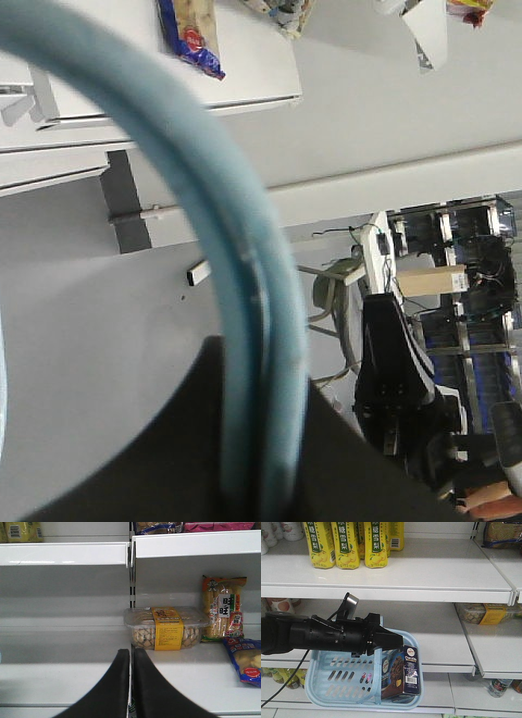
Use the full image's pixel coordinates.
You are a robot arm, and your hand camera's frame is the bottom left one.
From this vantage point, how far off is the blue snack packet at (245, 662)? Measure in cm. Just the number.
46.3
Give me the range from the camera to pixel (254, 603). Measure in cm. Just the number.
66.8
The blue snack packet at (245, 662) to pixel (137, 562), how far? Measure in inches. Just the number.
15.7
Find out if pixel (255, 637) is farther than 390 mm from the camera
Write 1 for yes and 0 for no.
1
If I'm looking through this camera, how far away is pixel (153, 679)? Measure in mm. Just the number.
83
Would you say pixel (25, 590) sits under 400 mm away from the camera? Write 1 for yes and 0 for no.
0
